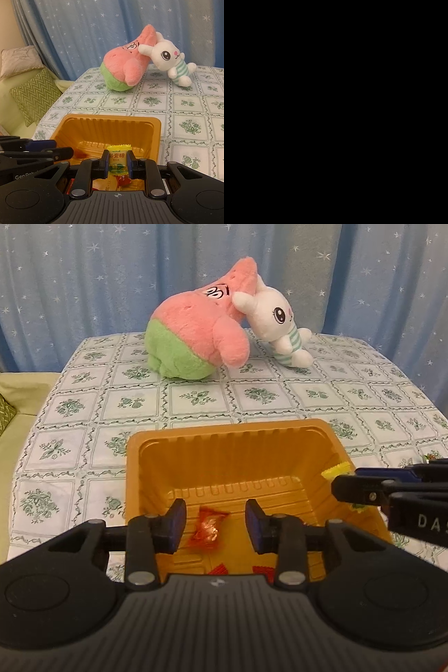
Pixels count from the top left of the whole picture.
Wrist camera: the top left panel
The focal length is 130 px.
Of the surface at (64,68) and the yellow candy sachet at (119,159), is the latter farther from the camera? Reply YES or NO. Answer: NO.
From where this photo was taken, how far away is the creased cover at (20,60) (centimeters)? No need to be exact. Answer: Approximately 98 centimeters.
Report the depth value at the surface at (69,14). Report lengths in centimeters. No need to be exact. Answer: Around 76 centimeters.
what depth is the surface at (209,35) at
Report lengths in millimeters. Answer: The depth is 383 millimeters.
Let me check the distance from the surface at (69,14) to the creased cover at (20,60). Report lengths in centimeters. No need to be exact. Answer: Best guess: 62 centimeters.
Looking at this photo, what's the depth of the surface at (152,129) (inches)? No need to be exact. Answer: That's 9 inches.
